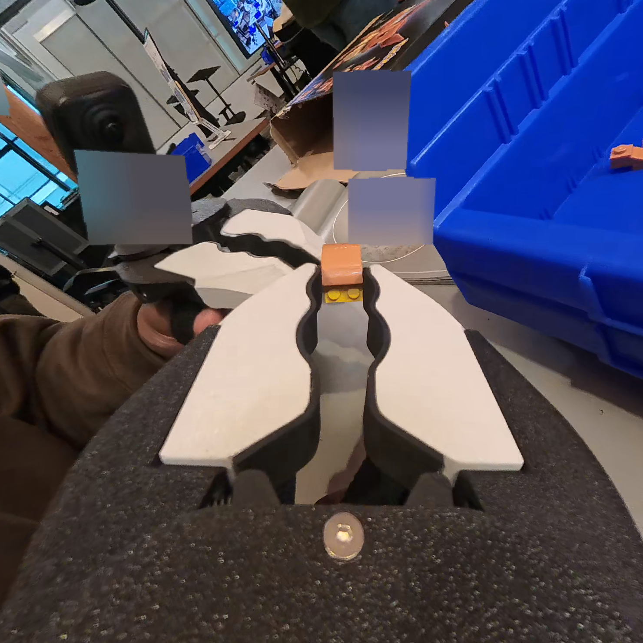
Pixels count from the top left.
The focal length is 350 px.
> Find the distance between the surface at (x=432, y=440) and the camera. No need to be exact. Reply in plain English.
From where the picture was taken, the surface at (x=432, y=440) is about 7 centimeters away.
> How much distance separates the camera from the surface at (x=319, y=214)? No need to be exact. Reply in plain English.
The picture puts the surface at (x=319, y=214) at a depth of 36 centimeters.
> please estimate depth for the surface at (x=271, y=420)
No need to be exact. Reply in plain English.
The distance between the camera and the surface at (x=271, y=420) comes out to 7 centimeters.
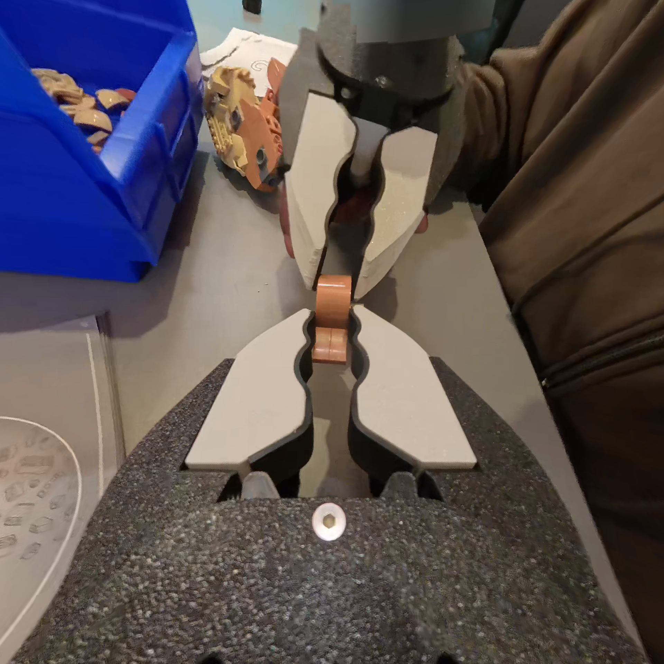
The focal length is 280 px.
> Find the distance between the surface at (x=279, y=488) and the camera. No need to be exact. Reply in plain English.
From where the picture was taken, the surface at (x=279, y=488) is about 14 centimeters away.
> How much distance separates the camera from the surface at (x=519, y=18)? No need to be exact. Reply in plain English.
The picture puts the surface at (x=519, y=18) at a depth of 58 centimeters.
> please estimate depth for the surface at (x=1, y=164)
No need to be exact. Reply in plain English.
The distance between the camera and the surface at (x=1, y=164) comes out to 11 centimeters.
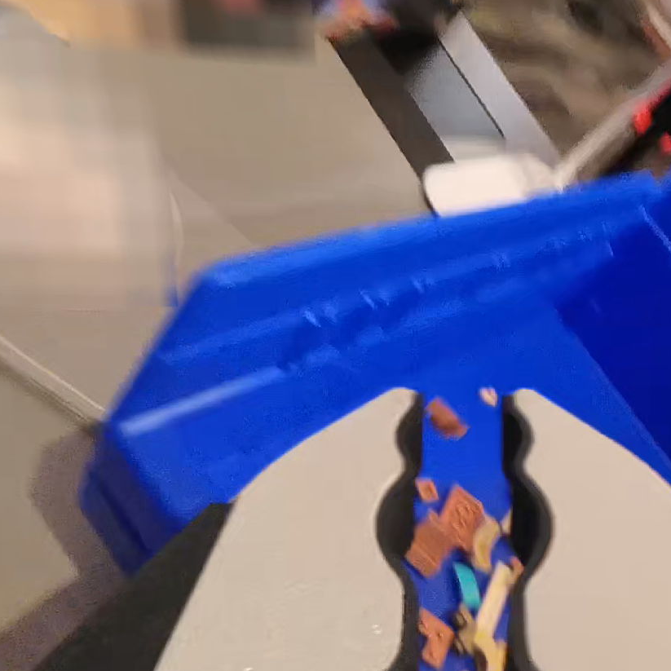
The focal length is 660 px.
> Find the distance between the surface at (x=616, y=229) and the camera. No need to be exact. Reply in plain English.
From where the picture was taken, the surface at (x=616, y=229) is about 33 centimeters away.
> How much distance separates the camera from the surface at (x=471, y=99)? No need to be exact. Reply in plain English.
The picture puts the surface at (x=471, y=99) at a depth of 56 centimeters.
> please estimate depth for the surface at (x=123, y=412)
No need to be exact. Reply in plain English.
The distance between the camera and the surface at (x=123, y=412) comes out to 18 centimeters.
